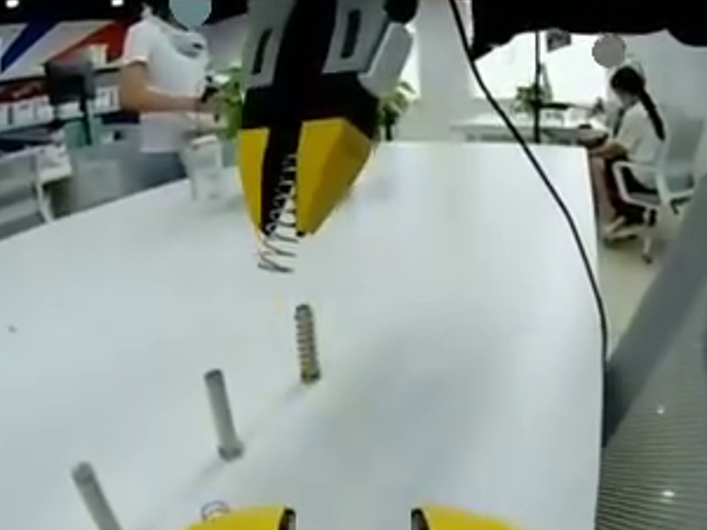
The depth of the spot at x=252, y=214 is 0.219 m.
The depth of the spot at x=473, y=341 is 0.407 m.
The depth of the spot at x=224, y=245 is 0.740 m.
The depth of the spot at x=574, y=106 is 3.461 m.
The depth of the spot at x=440, y=186 is 1.095 m.
The depth of the spot at x=186, y=127 is 1.545 m.
The Euclidean distance from the spot at x=651, y=228 to the spot at x=186, y=127 measures 3.232 m.
